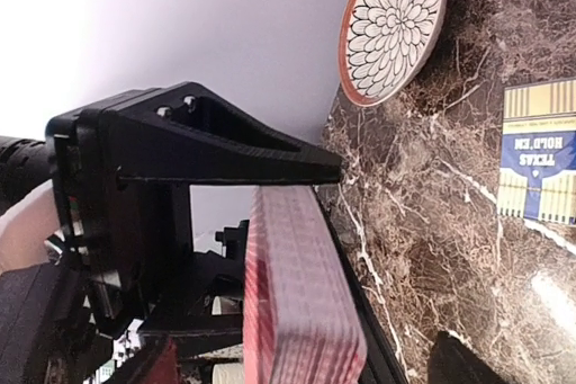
Which way, up or down in the wrist camera picture, should the jaws move so they point straight at the red-backed card deck at pixel 304,339?
up
